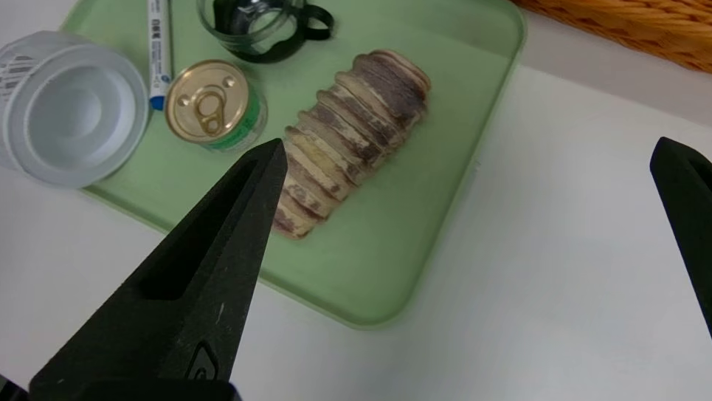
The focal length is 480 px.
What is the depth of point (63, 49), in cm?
31.0
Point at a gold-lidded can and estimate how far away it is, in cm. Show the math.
Pixel: (217, 111)
Edges: (169, 87), (264, 122)
Size in pixels = sqrt((264 - 169)^2 + (122 - 87)^2) = 101 px
Physical size ≈ 7.3 cm
Distance = focal length * physical size / size in pixels = 480 * 7.3 / 101 = 34.7 cm
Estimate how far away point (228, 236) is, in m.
0.085
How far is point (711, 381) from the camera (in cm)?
29.4
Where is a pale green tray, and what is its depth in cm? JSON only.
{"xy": [348, 269], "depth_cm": 33.9}
